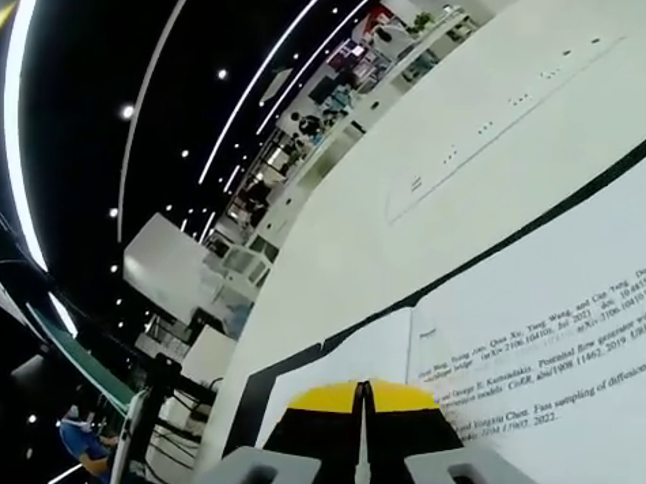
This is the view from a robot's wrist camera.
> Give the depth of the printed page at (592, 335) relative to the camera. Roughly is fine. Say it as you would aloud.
Six centimetres
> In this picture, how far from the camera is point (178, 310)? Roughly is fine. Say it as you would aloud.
Four hundred sixteen centimetres
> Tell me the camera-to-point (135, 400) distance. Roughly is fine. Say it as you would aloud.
Thirty-three centimetres
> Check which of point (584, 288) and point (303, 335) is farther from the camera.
Point (303, 335)
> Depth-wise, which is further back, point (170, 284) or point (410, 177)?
Point (170, 284)
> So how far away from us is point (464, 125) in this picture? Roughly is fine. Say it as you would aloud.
Twenty-seven centimetres
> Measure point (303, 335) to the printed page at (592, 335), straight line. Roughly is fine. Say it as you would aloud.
Twenty-seven centimetres
